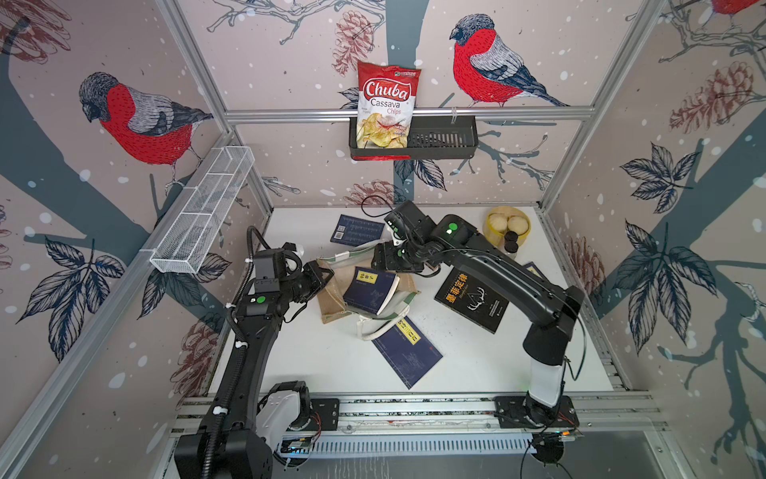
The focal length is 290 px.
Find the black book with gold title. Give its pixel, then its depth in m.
(481, 305), 0.922 m
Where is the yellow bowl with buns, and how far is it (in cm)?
(500, 220), 109.3 cm
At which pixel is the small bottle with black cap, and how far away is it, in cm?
(511, 246), 97.8 cm
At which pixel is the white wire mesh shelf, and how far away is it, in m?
(206, 196), 0.835 m
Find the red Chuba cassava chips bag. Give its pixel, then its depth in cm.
(386, 93), 83.9 cm
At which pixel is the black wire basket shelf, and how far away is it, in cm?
(443, 137), 95.8 cm
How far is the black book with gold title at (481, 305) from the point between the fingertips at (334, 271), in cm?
47.7
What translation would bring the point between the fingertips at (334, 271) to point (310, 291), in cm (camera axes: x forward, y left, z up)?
-9.4, 3.9, -3.5
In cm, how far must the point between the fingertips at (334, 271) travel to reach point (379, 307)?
16.6
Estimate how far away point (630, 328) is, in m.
0.83
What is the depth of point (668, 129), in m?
0.69
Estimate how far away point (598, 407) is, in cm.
76.7
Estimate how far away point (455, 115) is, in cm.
91.8
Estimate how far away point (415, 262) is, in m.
0.61
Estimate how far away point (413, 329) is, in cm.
87.8
